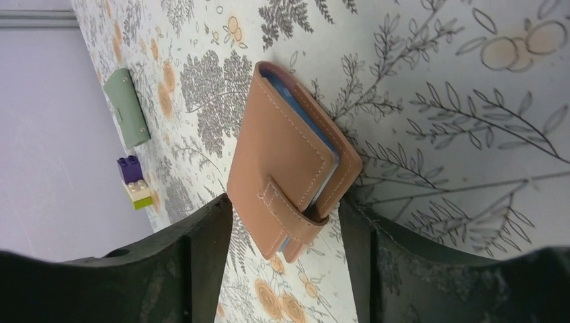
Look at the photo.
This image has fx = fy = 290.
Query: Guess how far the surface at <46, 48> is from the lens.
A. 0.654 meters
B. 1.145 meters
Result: A
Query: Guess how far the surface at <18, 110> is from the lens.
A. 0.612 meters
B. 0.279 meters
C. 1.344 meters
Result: A
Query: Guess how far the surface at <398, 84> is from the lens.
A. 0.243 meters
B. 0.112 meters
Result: B
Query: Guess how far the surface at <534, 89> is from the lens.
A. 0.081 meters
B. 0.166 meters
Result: A
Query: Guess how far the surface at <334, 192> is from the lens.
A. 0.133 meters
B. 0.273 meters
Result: A
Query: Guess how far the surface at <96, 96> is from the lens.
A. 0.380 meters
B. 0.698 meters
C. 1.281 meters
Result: B
